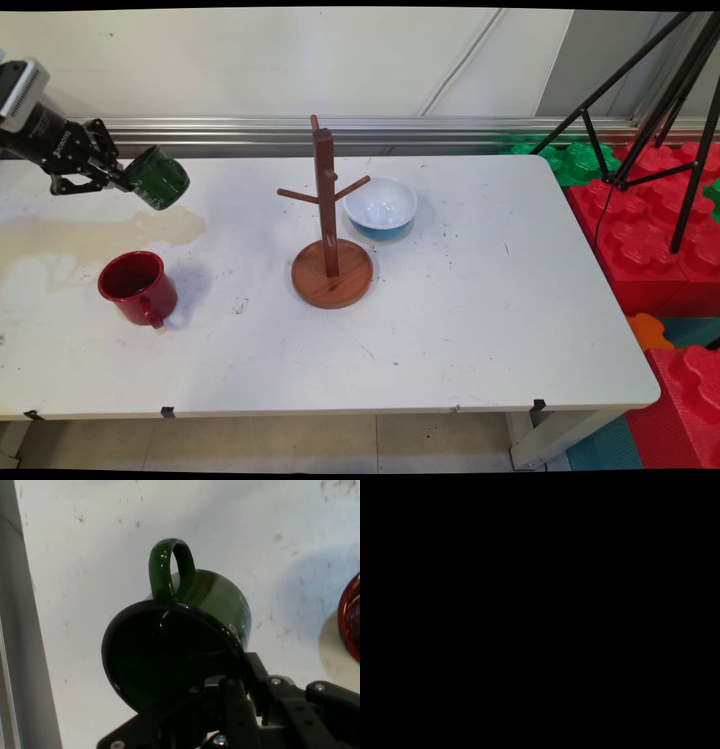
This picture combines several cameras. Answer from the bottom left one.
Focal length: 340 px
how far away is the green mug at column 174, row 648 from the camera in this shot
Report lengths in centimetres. The green mug at column 174, row 648 sits about 24 cm away.
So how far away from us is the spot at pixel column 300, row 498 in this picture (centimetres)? 37 cm.
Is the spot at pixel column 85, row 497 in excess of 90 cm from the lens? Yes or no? no
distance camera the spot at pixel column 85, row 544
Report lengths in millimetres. It's roughly 470 mm from the lens.
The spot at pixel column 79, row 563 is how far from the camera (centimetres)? Its depth is about 47 cm.
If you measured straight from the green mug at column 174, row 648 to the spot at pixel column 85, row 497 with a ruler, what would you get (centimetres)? I'd say 33 cm.
